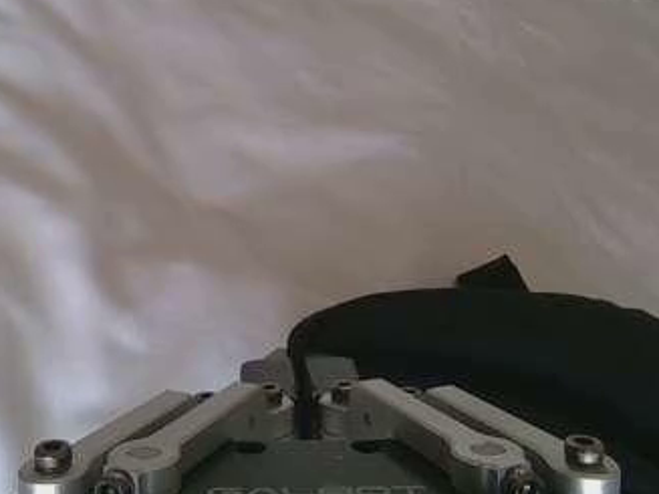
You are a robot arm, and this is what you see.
Please tell me the depth of the black fabric seen at [488, 351] as seen from the camera. Report lengths in mm.
It's roughly 286 mm from the lens.
the depth at pixel [351, 65], in mm?
I'd say 465 mm.
Estimate the true distance between pixel [351, 65] and the black fabric seen at [488, 351]. Report lengths in mm.
Somewhere around 233 mm.
Compute the depth of pixel [208, 212] in camera coordinates. Report lengths in mm.
Maybe 320 mm.
How far apart are pixel [387, 361] and pixel [317, 263] in real space, point to point, in mm?
My estimate is 65 mm.
Which sits in front relative to the camera, pixel [127, 140] or pixel [387, 361]?
Looks like pixel [387, 361].
